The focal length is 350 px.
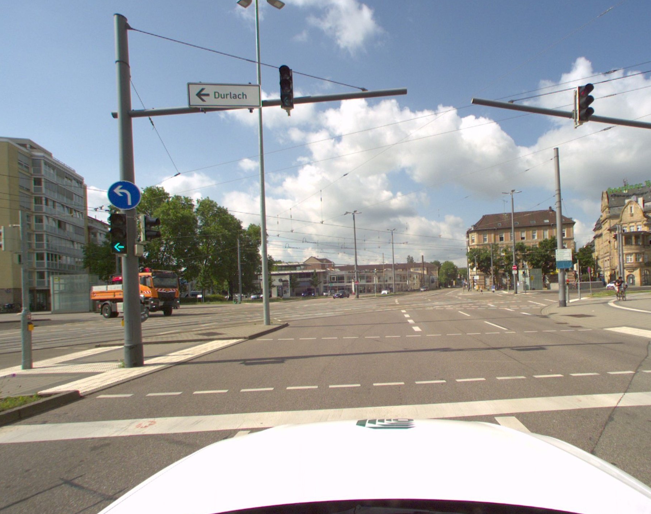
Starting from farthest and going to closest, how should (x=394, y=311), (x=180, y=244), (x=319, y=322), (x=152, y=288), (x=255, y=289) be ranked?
(x=255, y=289) > (x=180, y=244) > (x=152, y=288) > (x=394, y=311) > (x=319, y=322)

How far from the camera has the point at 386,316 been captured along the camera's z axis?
62.9ft

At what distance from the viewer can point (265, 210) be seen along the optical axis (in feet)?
51.3

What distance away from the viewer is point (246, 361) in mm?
8098

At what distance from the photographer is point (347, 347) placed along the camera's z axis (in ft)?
30.5

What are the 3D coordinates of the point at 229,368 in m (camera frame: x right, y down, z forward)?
(-1.88, 2.24, 7.33)

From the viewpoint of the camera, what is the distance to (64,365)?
8886mm

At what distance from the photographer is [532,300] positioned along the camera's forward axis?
27.9 meters

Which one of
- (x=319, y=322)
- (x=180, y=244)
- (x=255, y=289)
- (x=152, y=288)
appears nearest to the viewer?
(x=319, y=322)

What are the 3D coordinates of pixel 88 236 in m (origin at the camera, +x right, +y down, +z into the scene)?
(-43.84, -3.53, 75.10)

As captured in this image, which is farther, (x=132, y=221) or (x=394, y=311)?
(x=132, y=221)

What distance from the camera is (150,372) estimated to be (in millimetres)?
7213

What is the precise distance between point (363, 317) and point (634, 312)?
1307cm

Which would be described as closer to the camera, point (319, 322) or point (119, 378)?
point (119, 378)

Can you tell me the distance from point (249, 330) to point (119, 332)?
7.28 meters

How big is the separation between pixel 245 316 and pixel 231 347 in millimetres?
14577

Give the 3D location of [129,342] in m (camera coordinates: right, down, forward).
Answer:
(-6.01, 2.68, 11.96)

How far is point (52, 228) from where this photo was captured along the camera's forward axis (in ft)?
200

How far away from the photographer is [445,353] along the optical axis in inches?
308

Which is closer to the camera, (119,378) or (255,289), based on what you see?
(119,378)

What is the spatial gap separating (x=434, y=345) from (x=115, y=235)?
216 feet

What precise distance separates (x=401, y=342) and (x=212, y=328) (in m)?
9.40

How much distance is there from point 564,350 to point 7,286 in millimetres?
65454
